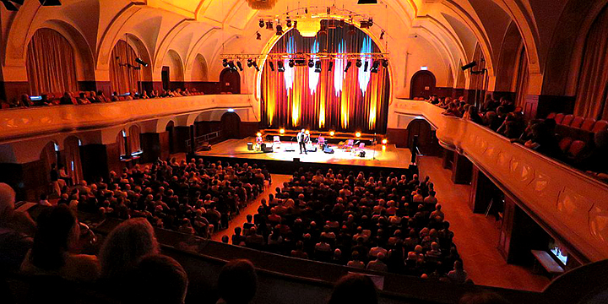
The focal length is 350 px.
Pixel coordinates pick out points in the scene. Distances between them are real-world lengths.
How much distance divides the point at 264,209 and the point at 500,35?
982cm

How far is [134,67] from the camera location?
17984 mm

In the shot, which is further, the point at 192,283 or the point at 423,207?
the point at 423,207

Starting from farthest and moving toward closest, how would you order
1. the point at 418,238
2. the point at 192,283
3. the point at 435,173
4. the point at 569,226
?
the point at 435,173 > the point at 418,238 > the point at 569,226 > the point at 192,283

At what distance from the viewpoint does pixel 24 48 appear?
1287 cm

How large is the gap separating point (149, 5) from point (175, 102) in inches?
228

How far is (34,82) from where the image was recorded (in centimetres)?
1438

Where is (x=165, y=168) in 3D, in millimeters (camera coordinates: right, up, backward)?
(-5685, -674, -14430)

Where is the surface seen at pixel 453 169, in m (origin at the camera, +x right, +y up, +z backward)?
(6.62, -0.76, -15.57)

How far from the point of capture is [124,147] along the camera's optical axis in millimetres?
19781

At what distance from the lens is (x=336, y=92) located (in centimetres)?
2519

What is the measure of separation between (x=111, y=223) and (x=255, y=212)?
31.6ft

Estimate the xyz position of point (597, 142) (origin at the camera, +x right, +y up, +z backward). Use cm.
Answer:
(402, 13, -483)

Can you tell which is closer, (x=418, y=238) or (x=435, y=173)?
(x=418, y=238)

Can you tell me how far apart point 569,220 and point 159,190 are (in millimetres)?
10383

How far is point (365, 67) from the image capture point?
22.0 metres

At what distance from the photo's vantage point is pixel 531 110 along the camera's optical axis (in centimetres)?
961

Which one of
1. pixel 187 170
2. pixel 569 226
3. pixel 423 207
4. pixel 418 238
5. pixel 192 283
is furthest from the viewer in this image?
pixel 187 170

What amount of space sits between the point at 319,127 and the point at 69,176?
15744mm

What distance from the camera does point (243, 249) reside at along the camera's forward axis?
3057 millimetres

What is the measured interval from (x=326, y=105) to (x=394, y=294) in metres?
23.7

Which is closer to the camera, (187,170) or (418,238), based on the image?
(418,238)

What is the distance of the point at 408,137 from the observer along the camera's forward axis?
23031 millimetres
